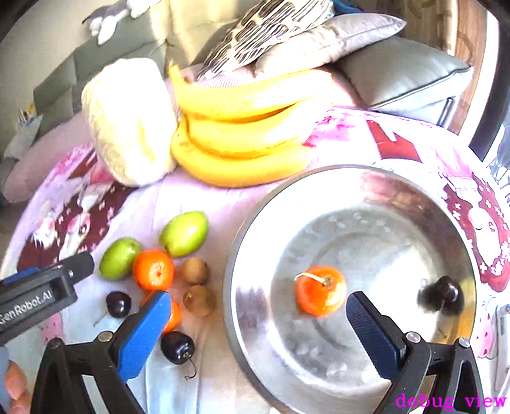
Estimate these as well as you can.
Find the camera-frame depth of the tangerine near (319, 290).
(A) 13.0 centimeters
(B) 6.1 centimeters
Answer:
A
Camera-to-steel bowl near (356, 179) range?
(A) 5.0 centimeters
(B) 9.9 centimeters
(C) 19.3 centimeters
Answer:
C
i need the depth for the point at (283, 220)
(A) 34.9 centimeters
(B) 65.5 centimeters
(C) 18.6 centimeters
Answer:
C
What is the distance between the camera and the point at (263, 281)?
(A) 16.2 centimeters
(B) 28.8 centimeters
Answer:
A
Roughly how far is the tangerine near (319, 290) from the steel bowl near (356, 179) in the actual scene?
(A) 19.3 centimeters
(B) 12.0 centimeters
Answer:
B
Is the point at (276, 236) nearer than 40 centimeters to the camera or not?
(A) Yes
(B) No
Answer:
A
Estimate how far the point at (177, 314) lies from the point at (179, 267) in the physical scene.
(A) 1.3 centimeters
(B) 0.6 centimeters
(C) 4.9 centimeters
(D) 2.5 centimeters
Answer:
C
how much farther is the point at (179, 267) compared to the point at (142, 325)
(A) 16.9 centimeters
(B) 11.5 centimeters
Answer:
B
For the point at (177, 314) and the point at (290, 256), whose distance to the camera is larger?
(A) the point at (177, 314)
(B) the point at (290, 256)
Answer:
B
